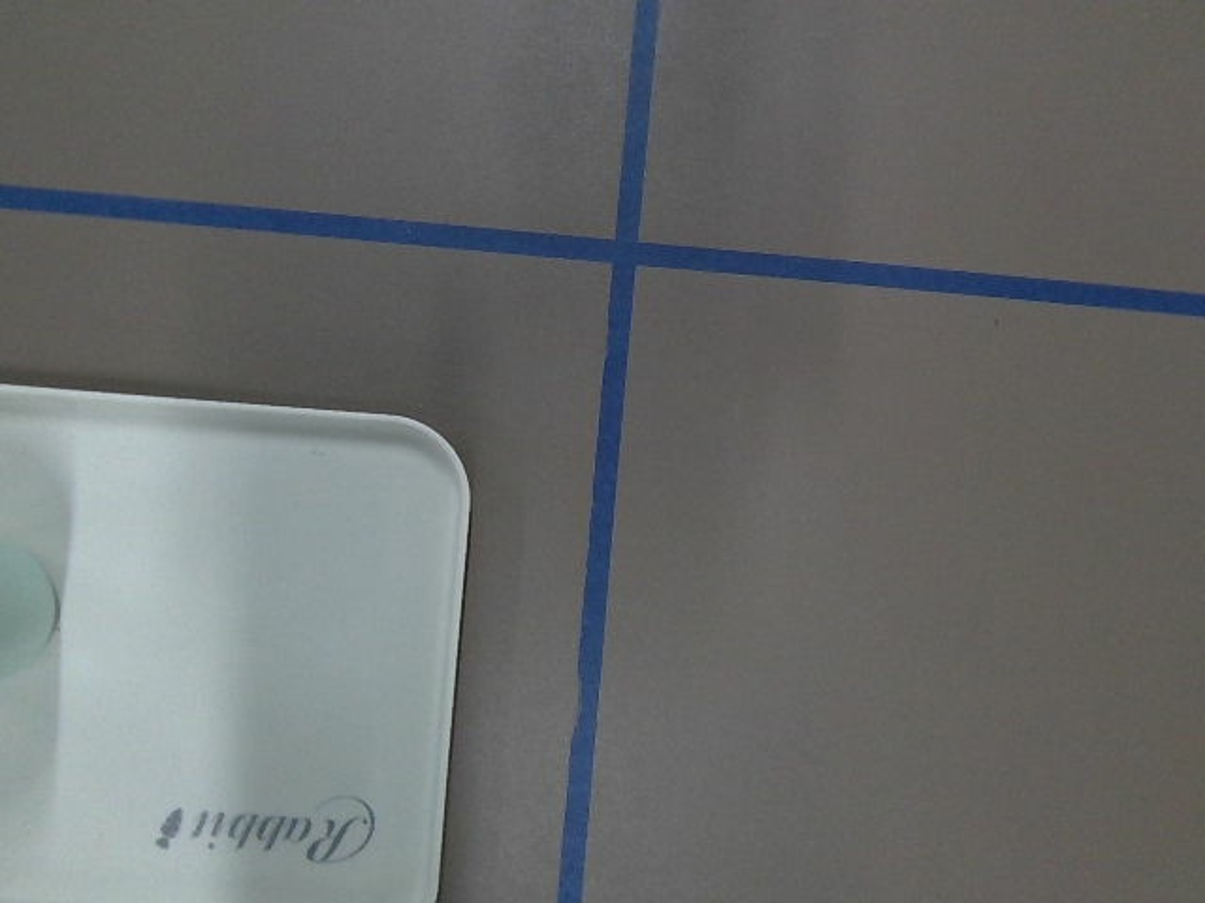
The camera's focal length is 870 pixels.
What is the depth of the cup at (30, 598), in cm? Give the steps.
Actual span ≈ 4.7 cm
Opposite edges: (30, 552), (30, 666)
Apparent span = 666 - 552 = 114 px
Depth = focal length * actual span / apparent span = 870 * 4.7 / 114 = 35.9 cm
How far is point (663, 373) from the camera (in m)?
0.372
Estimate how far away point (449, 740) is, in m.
0.360
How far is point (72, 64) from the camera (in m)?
0.368
